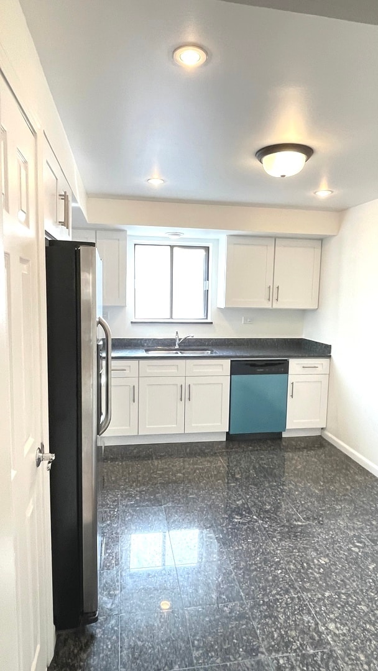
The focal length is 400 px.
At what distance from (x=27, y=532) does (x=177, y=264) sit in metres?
3.58

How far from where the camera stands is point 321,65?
4.86ft

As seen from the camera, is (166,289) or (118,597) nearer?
(118,597)

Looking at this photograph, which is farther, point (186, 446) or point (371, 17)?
point (186, 446)

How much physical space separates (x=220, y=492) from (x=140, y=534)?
2.53 feet

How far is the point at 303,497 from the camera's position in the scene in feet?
9.73

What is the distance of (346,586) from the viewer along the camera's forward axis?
2.07 metres

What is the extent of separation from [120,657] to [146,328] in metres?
3.14

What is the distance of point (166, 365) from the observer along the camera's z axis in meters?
3.84

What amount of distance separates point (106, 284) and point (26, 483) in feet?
9.64

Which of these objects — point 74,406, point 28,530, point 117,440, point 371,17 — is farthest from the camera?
point 117,440

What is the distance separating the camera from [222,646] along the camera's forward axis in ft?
5.55

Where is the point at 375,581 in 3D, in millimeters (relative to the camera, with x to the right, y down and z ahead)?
(987, 1302, 2107)

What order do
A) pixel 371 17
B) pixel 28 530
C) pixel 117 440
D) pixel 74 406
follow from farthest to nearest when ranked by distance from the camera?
pixel 117 440, pixel 74 406, pixel 28 530, pixel 371 17

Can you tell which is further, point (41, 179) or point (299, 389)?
point (299, 389)

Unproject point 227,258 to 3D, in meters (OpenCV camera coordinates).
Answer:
(0.39, -0.79, 4.12)

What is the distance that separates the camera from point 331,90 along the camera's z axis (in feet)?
5.43

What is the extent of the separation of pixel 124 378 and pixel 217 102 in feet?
8.42

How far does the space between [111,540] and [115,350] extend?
6.69 feet

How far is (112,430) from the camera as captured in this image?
3787 mm

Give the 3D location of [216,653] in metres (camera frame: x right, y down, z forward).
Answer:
(0.12, 1.33, 1.66)

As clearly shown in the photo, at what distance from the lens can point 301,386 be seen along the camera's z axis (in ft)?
13.6

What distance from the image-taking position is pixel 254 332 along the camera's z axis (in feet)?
15.3
